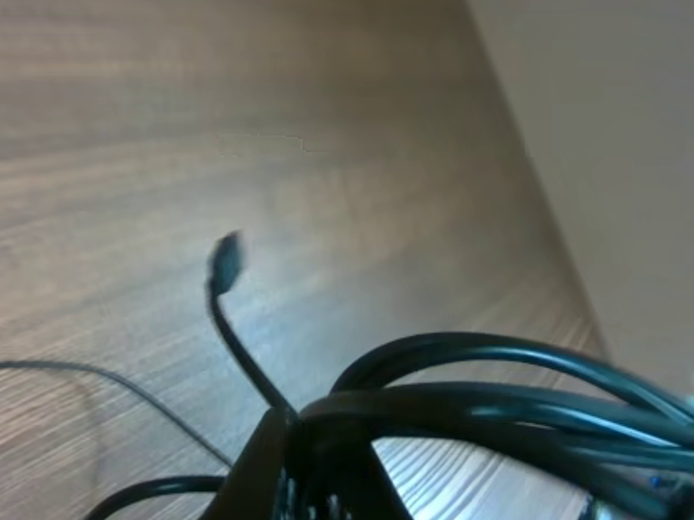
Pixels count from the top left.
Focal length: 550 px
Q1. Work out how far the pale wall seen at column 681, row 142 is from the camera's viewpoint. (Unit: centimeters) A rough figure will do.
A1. Maybe 77 centimetres.

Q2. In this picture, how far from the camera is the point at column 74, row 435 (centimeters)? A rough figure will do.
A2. I'd estimate 30 centimetres.

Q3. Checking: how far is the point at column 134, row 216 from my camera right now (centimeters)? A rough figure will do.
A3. About 37 centimetres.

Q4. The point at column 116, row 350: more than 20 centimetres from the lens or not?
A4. Yes

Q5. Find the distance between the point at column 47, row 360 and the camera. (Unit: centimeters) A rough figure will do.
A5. 30 centimetres from the camera.

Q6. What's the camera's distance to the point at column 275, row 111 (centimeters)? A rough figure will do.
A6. Somewhere near 49 centimetres.

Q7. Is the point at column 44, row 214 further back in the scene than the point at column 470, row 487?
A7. No

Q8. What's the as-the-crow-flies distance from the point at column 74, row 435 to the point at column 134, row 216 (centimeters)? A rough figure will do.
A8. Roughly 15 centimetres in a straight line.

